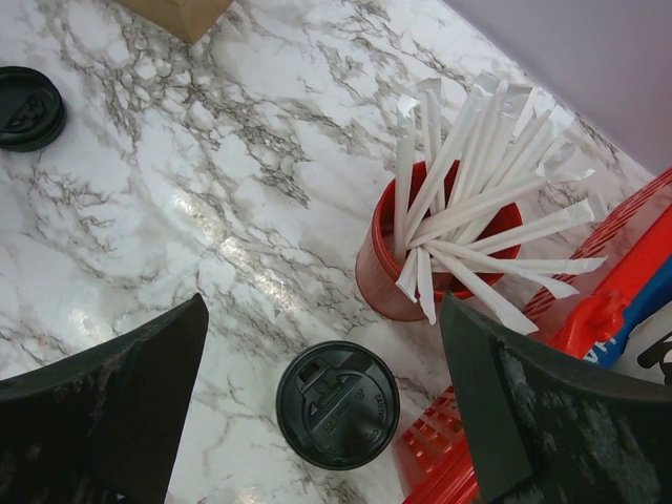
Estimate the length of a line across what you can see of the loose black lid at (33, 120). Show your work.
True size ~ 8.9 cm
Edges: (33, 69), (33, 150)
Size in the image = 150 - 69 = 81 px
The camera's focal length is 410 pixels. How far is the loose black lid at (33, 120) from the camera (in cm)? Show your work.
Depth = focal length * true size / size in the image = 410 * 8.9 / 81 = 45.0 cm
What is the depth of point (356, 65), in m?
0.51
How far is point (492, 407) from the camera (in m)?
0.10
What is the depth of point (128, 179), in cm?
44.8
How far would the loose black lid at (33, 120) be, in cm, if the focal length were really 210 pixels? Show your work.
Depth = focal length * true size / size in the image = 210 * 8.9 / 81 = 23.1 cm
